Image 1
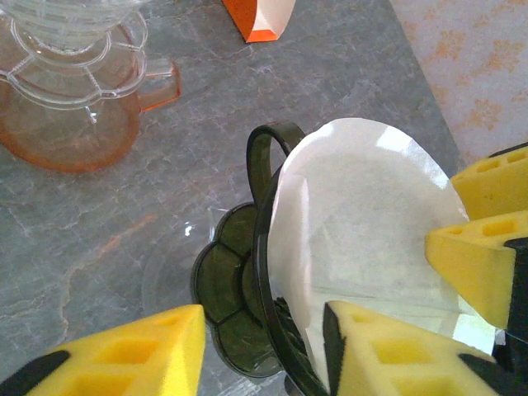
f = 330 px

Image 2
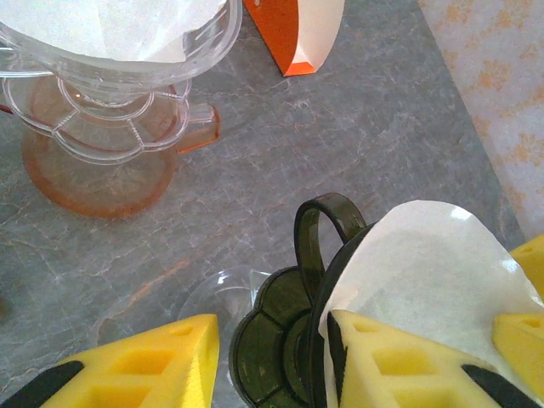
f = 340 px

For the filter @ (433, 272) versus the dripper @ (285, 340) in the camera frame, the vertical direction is up.
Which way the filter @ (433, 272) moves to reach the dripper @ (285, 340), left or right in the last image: left.
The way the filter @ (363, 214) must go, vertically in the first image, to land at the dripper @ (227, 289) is down.
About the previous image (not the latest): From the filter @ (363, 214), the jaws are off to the left as seen in the photo.
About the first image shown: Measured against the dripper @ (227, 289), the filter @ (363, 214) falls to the right in the image.
